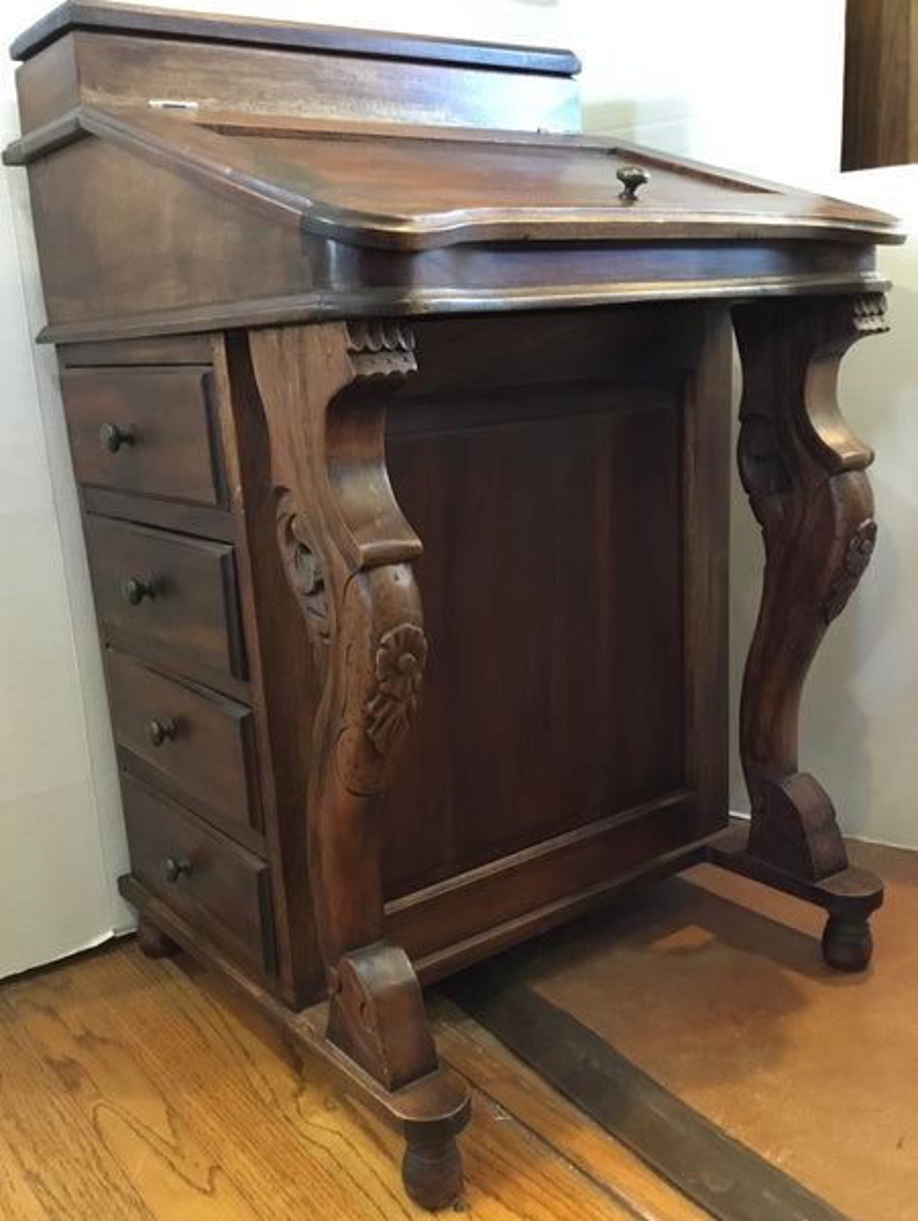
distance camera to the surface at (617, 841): 1504 mm
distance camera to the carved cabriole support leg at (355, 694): 1156 mm
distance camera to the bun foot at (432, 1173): 1214 mm
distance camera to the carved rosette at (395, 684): 1153 mm
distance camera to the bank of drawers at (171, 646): 1376 mm
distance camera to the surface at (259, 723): 1287 mm
